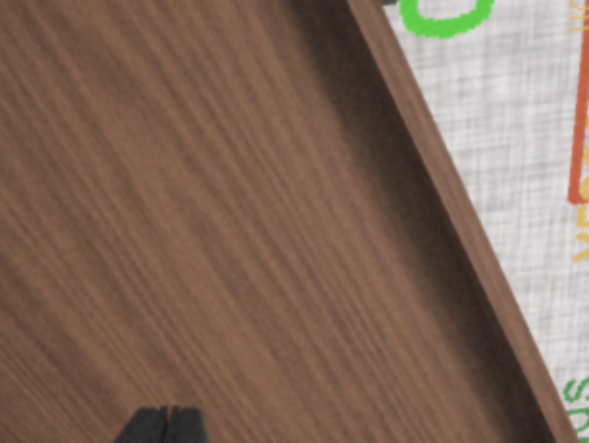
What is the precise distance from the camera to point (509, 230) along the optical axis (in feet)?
0.548

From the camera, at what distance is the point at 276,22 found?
0.138 meters

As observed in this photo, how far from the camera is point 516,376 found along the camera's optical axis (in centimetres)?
17.7

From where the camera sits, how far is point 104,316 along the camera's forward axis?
0.152 metres

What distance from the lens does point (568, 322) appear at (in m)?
0.180

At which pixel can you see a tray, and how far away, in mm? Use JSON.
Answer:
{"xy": [153, 218], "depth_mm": 146}

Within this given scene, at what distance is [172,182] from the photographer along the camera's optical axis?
0.473 feet

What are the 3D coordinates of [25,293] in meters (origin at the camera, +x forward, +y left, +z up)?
(0.146, 0.082, -0.022)

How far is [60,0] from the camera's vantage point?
0.128 metres

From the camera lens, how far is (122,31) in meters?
0.132
